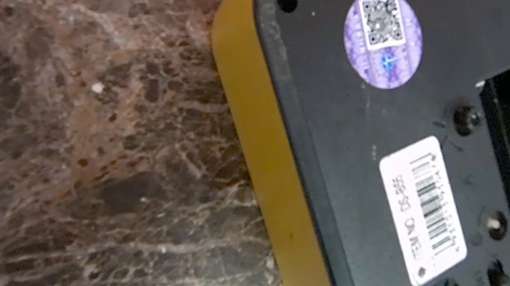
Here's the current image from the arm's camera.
the way the white barcode label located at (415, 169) has to move sideways to be horizontally centred in the shot: left.
The white barcode label is the target; the vertical direction the round purple sticker needs to travel in the image is down.
